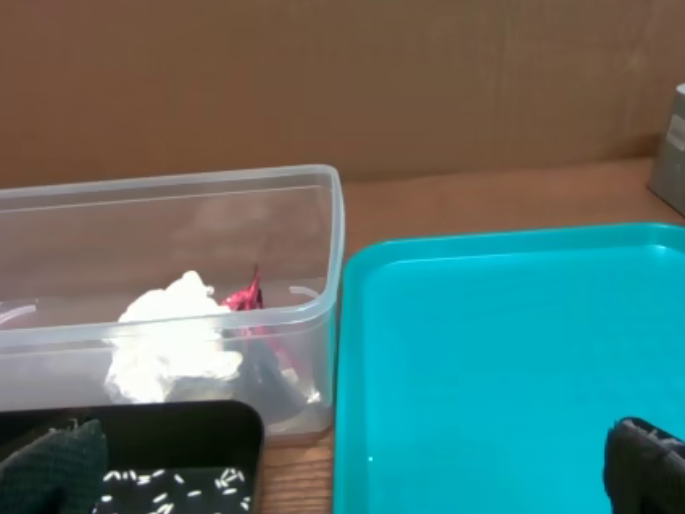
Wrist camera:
(1) Say which is nearer to the lens: the spot at <89, 20> or the spot at <78, 284>.
A. the spot at <89, 20>
B. the spot at <78, 284>
Solution: B
(2) Seen from the camera, which is farther off, the spot at <97, 463> or the spot at <173, 339>?
A. the spot at <97, 463>
B. the spot at <173, 339>
Solution: B
(3) Please tell me the depth of the spot at <611, 105> as seen from the camera.
A. 13.7 cm
B. 6.7 cm
C. 28.0 cm
D. 57.4 cm
Solution: D
(4) What distance is the spot at <445, 508> from the camera at?
A. 25.5 cm
B. 12.9 cm
C. 6.6 cm
Solution: A
(5) How far from the camera would you say the spot at <661, 70> is?
A. 30.3 cm
B. 9.1 cm
C. 55.3 cm
D. 16.6 cm
Solution: C
(6) Checking: how far is the spot at <89, 20> from the spot at <97, 463>?
A. 31.1 cm
B. 8.9 cm
C. 58.1 cm
D. 16.7 cm
Solution: C
